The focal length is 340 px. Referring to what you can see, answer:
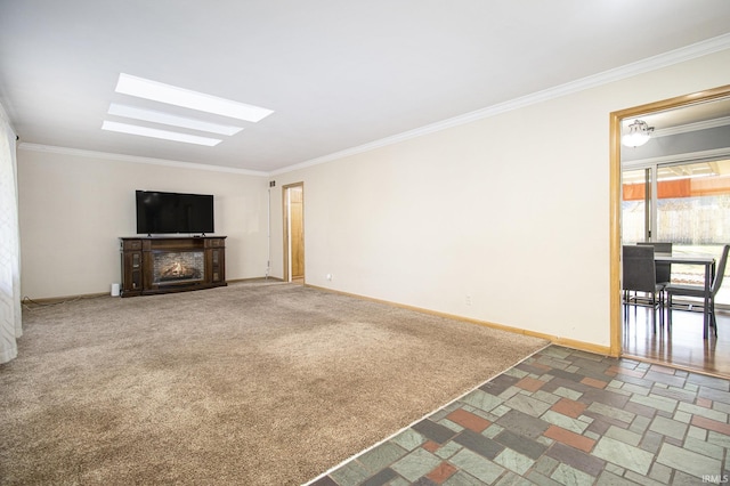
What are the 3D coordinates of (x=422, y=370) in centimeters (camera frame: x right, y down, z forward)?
(46, 103, 271)

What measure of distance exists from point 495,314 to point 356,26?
3.17 metres

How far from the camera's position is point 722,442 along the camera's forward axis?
1.79 m

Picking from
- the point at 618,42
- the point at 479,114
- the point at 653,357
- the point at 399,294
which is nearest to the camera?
the point at 618,42

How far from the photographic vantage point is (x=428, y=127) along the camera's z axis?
4445 mm

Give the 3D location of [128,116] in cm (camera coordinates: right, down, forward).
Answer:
(-289, -154, 409)

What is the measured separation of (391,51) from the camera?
2.60 meters

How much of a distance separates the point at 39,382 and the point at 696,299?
771 centimetres

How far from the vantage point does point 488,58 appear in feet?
8.91

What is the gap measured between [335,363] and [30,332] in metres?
3.67

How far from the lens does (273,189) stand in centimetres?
777

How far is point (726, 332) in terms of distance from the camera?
11.9 feet

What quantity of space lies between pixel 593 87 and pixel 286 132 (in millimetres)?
3584

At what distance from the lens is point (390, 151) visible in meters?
5.04

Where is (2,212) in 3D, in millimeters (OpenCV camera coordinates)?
(-3472, -290, 3217)

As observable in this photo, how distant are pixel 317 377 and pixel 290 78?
8.47 ft

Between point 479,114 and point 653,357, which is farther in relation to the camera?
point 479,114

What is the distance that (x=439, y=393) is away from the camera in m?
2.33

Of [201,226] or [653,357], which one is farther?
[201,226]

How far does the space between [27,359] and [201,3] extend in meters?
3.34

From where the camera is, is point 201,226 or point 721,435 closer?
point 721,435

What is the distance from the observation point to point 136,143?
5.24m

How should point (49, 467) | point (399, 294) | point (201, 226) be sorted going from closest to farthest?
1. point (49, 467)
2. point (399, 294)
3. point (201, 226)
